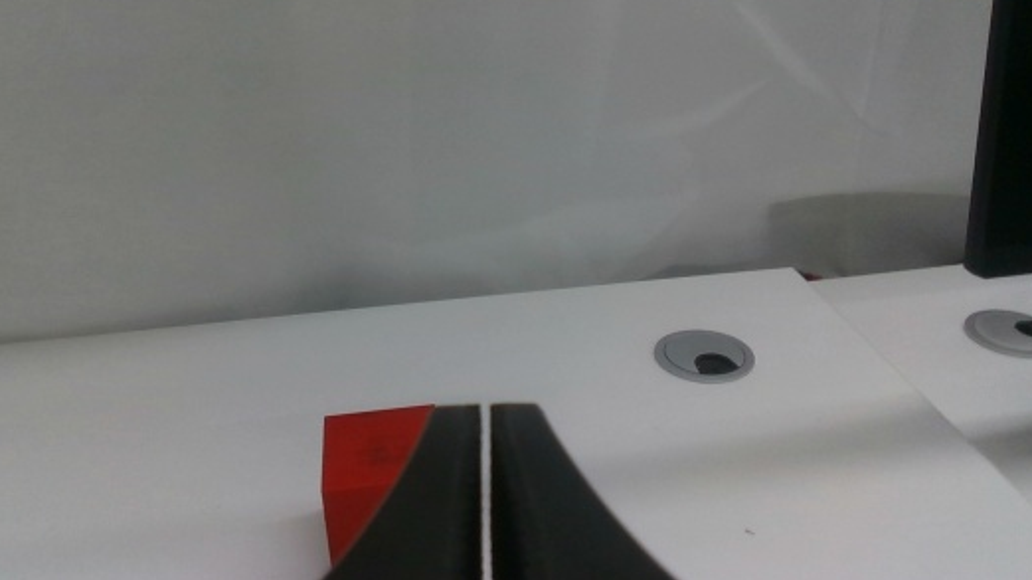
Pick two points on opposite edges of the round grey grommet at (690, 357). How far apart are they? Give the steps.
Physical size ~ 5.6 cm
Edges: (655, 357), (752, 357)
Size in pixels = 752 - 655 = 97 px
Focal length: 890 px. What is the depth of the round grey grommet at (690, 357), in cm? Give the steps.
Depth = focal length * physical size / size in pixels = 890 * 5.6 / 97 = 51.4 cm
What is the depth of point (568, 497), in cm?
9.0
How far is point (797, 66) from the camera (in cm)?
61.3
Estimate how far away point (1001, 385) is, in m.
0.500
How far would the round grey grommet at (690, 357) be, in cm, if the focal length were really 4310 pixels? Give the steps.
Depth = focal length * physical size / size in pixels = 4310 * 5.6 / 97 = 248.8 cm
